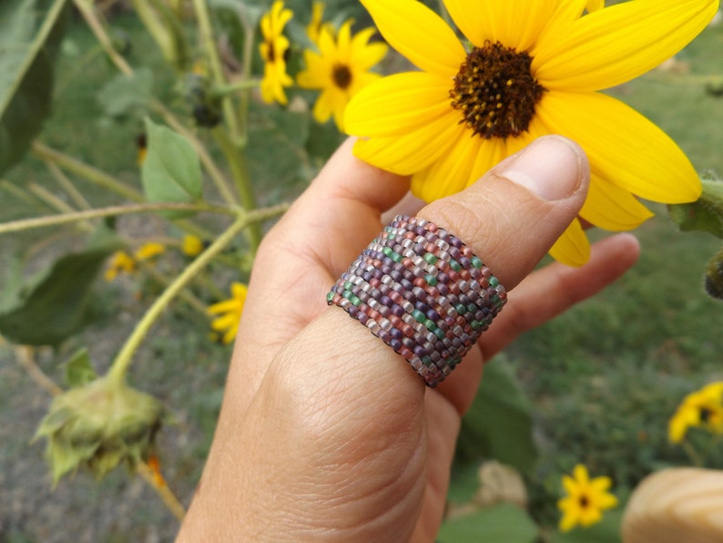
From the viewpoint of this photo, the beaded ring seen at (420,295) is 0.141m away.
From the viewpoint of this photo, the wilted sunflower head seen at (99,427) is 0.185m away.
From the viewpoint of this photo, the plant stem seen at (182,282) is 0.186m away.
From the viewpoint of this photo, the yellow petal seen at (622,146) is 0.144m away.
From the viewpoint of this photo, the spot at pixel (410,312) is 0.141m away.
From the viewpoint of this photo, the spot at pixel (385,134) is 0.158m away.
